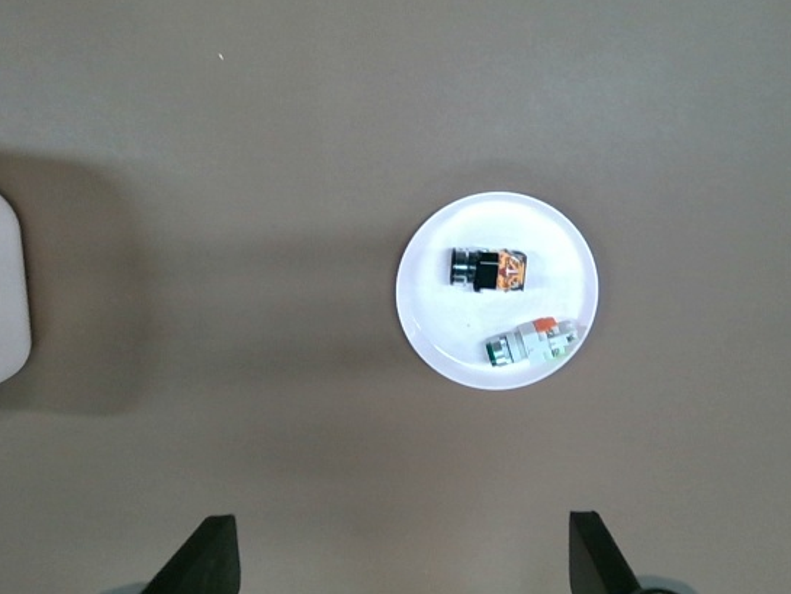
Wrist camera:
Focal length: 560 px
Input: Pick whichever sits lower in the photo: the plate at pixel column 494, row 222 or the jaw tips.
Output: The jaw tips are lower in the photo.
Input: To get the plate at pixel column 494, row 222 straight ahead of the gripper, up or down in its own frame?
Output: Move up.
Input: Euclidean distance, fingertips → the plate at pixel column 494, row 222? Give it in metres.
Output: It's 0.384 metres.
